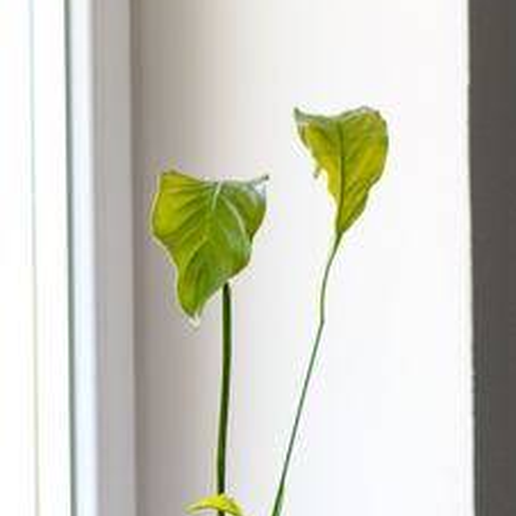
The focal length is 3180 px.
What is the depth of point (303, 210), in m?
1.934
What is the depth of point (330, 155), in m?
1.640
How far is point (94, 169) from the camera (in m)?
1.901
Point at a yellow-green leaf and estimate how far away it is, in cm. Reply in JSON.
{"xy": [207, 230], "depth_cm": 158.3}
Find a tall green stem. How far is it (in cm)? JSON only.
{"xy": [280, 489], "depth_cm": 166.6}
